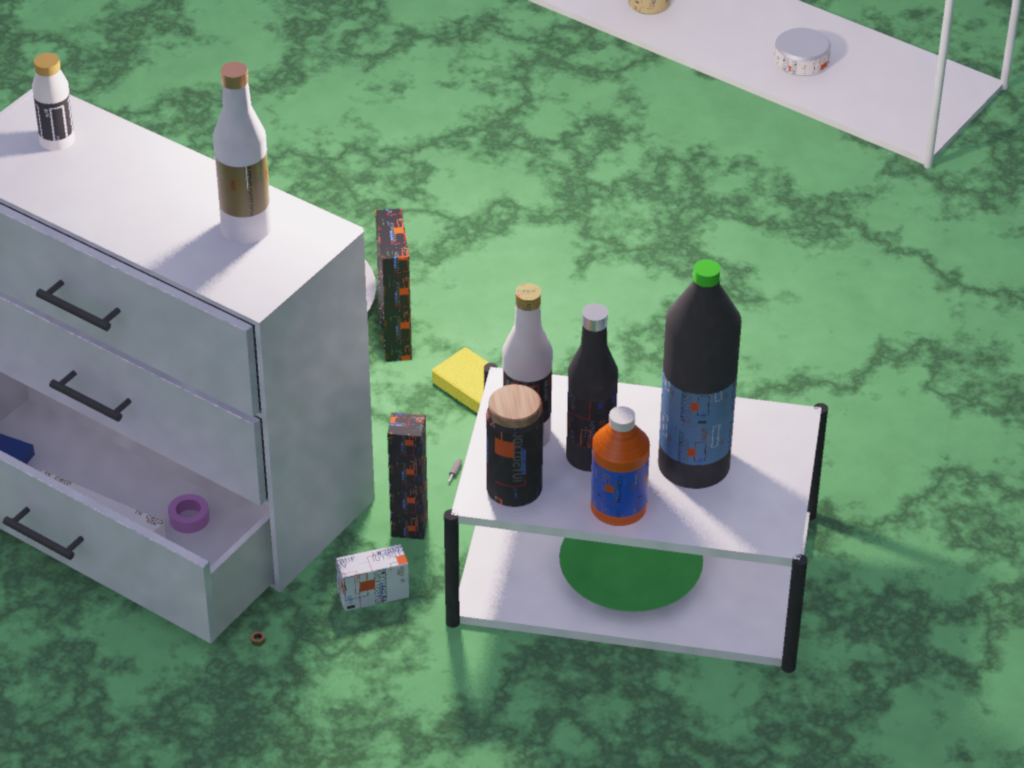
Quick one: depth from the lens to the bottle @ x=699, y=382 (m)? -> 3.25 m.
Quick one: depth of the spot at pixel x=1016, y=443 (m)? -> 3.70 m.
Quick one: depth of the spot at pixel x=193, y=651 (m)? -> 3.42 m.
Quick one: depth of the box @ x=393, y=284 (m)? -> 3.71 m.
